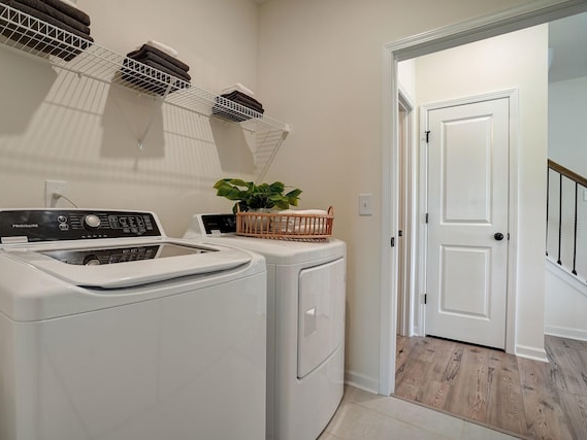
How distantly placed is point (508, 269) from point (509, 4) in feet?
5.90

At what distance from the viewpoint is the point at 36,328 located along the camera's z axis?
49cm

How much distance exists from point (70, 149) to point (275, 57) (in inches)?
59.1

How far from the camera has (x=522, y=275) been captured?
2.35m

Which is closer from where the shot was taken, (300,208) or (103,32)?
(103,32)

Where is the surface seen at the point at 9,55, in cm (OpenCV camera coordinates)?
(-104, -61, 110)

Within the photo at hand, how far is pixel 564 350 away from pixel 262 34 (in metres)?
3.36

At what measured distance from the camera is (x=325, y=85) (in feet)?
6.43

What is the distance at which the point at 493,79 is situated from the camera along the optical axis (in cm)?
247

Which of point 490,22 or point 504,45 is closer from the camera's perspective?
point 490,22

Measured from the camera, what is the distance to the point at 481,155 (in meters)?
2.51

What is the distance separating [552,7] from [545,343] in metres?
2.51

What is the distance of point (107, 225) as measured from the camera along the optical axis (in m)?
1.21

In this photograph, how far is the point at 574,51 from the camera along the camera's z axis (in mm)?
3137

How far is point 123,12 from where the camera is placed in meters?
1.42

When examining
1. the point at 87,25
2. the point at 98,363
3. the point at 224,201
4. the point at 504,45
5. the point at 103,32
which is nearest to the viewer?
the point at 98,363

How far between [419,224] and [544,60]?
1.48 m

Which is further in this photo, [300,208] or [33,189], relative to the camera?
[300,208]

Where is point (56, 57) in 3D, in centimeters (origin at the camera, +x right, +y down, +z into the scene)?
(-95, -65, 120)

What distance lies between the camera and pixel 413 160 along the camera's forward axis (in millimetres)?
2676

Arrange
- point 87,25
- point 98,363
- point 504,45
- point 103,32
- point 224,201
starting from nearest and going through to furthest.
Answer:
point 98,363
point 87,25
point 103,32
point 224,201
point 504,45

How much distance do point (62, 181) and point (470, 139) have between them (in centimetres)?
278

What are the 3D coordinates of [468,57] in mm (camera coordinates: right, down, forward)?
(1442, -1341, 2559)
